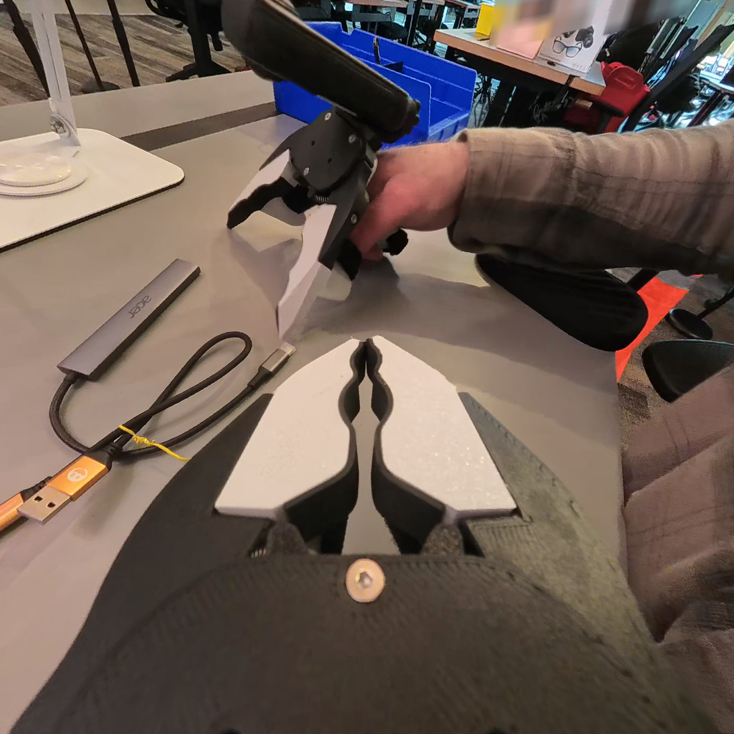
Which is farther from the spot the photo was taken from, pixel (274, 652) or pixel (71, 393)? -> pixel (71, 393)
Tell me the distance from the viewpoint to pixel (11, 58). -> 2253 millimeters
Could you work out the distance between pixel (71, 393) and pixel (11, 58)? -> 3911 millimeters
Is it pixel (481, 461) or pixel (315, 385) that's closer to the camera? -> pixel (481, 461)
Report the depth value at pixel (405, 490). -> 66 millimeters
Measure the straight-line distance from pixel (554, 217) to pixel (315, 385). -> 275 millimeters
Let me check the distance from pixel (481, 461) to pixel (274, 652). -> 53 millimeters
